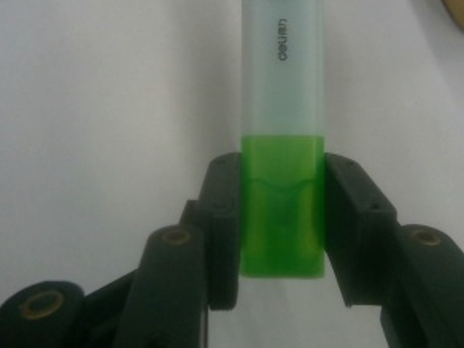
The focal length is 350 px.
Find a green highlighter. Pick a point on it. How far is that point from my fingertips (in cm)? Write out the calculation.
Where the fingertips would meet: pixel (277, 184), depth ≈ 11.2 cm
Green highlighter: pixel (283, 126), depth ≈ 8.4 cm
Forward = object depth - fingertip depth = 8.4 - 11.2 = -2.8 cm
Right of the fingertips ≈ -0.1 cm
Down from the fingertips ≈ -1.6 cm
Total distance = sqrt(forward^2 + right^2 + down^2) = sqrt((-2.8)^2 + (-0.1)^2 + (-1.6)^2) = 3.2 cm
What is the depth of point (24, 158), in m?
0.132
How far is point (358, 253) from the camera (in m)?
0.069
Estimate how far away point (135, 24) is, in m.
0.152
